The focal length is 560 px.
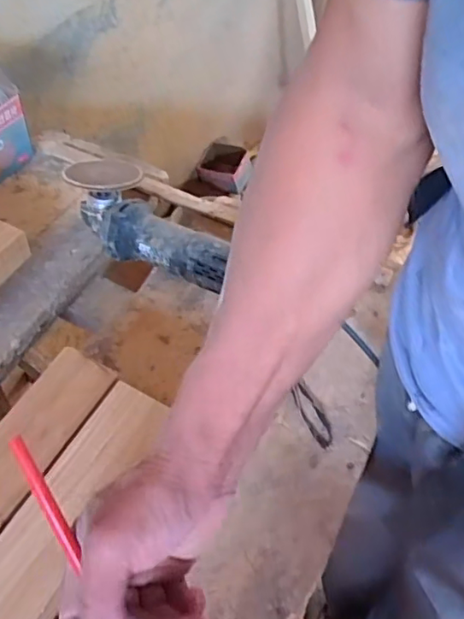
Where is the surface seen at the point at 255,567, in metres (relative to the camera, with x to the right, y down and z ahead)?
(0.018, 0.211, 0.480)

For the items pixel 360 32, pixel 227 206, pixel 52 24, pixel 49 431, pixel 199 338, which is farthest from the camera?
pixel 52 24

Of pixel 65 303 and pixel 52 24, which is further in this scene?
pixel 52 24

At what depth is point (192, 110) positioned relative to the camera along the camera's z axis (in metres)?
1.481

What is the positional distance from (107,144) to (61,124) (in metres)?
0.131

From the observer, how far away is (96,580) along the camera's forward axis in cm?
29.7

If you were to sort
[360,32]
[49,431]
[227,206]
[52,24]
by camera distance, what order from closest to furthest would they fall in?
[360,32]
[49,431]
[227,206]
[52,24]

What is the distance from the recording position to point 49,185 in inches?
29.22

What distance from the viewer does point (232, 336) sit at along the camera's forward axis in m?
0.323

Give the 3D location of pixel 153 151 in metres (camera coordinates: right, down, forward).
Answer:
(-0.204, -0.409, 1.424)

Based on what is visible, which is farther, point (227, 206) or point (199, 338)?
point (227, 206)

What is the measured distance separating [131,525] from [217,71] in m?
1.391

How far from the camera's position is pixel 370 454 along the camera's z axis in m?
0.561

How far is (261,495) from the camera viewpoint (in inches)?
20.31

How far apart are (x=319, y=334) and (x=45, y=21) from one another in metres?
0.799

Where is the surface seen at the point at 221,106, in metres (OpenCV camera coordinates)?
(-0.030, -0.582, 1.584)

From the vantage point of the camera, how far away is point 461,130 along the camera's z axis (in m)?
0.242

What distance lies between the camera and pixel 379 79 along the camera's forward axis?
0.936ft

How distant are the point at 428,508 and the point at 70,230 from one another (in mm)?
496

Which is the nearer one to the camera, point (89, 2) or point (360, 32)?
point (360, 32)

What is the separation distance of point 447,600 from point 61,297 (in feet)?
1.568

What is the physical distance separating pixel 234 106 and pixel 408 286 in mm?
1309

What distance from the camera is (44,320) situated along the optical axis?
0.624 m
